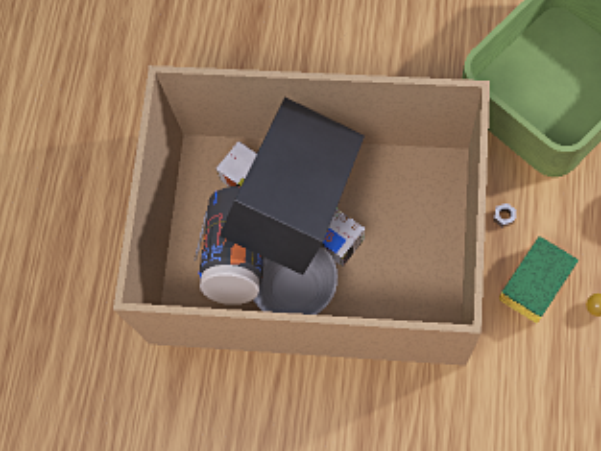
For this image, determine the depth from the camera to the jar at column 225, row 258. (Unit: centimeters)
107 centimetres
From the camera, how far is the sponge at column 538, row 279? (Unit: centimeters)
113 centimetres
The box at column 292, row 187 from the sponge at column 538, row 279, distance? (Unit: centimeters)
33 centimetres
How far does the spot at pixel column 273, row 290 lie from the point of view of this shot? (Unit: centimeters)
118 centimetres
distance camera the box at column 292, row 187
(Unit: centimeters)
106 centimetres
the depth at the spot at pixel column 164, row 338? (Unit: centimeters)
113 centimetres
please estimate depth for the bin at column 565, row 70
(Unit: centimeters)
126 centimetres
